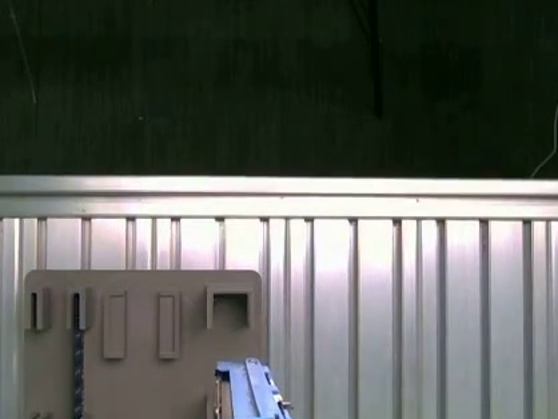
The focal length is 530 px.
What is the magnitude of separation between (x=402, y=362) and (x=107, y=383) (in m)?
0.262

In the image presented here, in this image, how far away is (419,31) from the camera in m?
1.393

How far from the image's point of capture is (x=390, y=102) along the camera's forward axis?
1.359 meters

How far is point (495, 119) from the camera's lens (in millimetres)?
1392

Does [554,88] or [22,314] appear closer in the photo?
[22,314]

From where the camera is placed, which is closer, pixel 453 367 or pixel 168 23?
pixel 453 367

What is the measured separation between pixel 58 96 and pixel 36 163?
0.560 ft

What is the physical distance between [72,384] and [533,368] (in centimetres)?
41.1

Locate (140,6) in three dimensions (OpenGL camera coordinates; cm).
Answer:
(-34.0, 49.7, -130.8)

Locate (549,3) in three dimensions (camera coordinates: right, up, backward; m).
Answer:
(0.679, 0.518, -1.457)

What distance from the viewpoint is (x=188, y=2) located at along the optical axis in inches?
52.06

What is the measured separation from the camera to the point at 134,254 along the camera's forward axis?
0.457m

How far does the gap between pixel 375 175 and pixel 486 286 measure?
85.5 cm

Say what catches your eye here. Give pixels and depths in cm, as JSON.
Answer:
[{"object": "disk", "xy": [251, 399], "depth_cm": 18.0}]

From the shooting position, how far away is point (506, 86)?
1408 millimetres

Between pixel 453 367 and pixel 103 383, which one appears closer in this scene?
pixel 103 383

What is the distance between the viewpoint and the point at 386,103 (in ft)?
4.453

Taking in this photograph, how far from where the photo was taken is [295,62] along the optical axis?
4.387 feet
